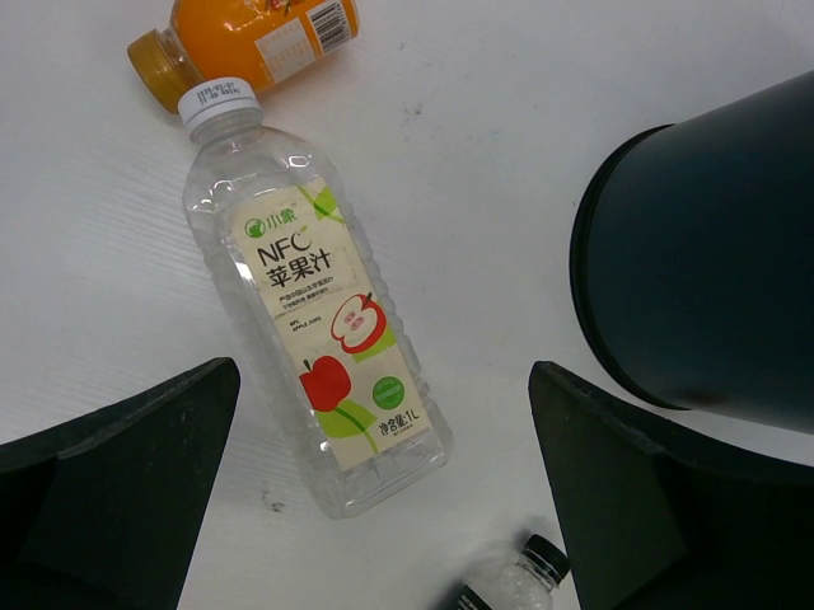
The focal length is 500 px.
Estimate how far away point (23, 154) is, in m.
0.267
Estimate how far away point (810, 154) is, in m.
0.221
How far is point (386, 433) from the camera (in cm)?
24.6
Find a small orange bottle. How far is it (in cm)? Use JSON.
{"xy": [242, 38], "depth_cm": 24.5}
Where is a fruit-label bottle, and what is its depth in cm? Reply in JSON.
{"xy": [318, 343], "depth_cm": 23.5}
